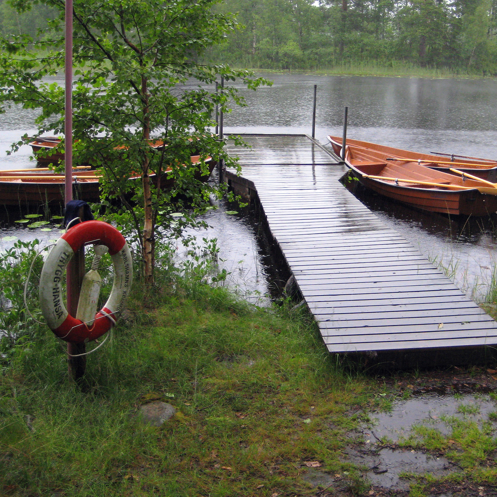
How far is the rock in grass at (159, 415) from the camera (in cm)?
328.7
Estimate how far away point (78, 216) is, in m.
3.250
